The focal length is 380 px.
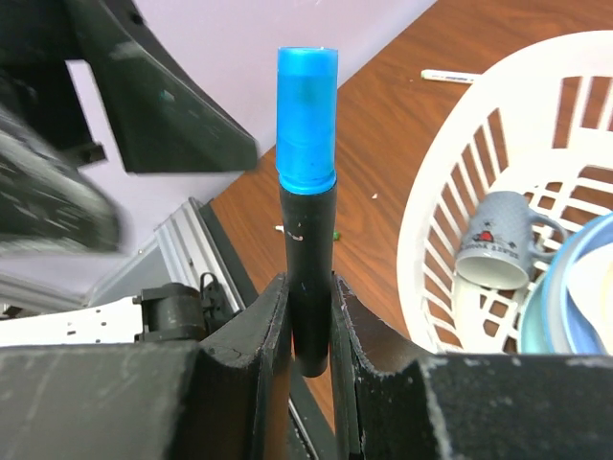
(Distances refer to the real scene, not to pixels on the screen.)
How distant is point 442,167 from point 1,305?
742 millimetres

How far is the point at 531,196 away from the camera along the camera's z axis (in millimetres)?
424

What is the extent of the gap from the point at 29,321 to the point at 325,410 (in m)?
0.325

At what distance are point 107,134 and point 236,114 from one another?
197 mm

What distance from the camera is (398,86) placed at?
0.585 m

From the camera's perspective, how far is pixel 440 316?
1.171ft

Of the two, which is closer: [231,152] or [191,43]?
[231,152]

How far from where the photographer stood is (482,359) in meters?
0.033

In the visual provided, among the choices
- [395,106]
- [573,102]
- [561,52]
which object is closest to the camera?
[561,52]

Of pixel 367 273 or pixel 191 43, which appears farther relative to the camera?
pixel 191 43

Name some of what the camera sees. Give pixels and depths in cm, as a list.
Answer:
- mug [498,241]: 35.1 cm
- marker [306,192]: 9.8 cm
- pen [449,76]: 54.5 cm

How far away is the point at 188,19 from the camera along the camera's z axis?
498 millimetres

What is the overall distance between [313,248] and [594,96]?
1.579 feet

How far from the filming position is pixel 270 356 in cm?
7.4

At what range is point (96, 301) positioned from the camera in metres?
0.703

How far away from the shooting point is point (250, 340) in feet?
0.269

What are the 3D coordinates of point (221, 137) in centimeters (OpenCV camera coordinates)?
(-3.6, -3.8, 14.5)

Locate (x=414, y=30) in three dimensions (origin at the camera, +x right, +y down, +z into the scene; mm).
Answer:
(167, -342, 621)
